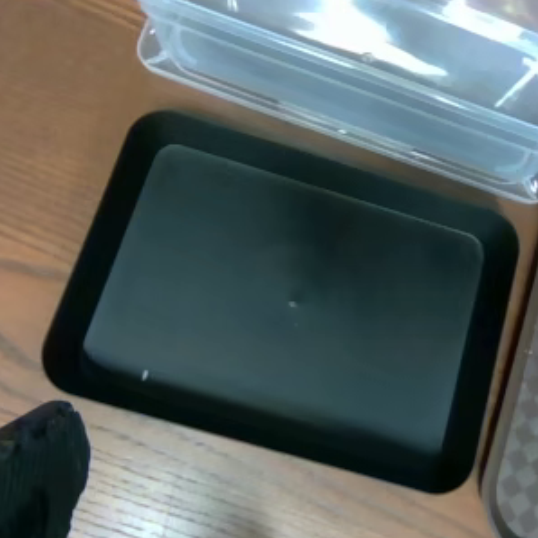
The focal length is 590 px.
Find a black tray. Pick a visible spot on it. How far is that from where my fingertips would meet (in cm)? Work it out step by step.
Where the fingertips would meet: pixel (341, 429), depth ≈ 9.5 cm
Black tray: pixel (289, 286), depth ≈ 40.2 cm
Ahead = object depth - fingertip depth = 40.2 - 9.5 = 30.7 cm
Right of the fingertips ≈ -3.8 cm
Down from the fingertips ≈ 1.0 cm
Straight-line distance = sqrt(ahead^2 + right^2 + down^2) = sqrt(30.7^2 + (-3.8)^2 + 1.0^2) = 31.0 cm
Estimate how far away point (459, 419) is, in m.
0.39
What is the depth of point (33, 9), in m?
0.43
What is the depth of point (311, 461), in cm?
37.6
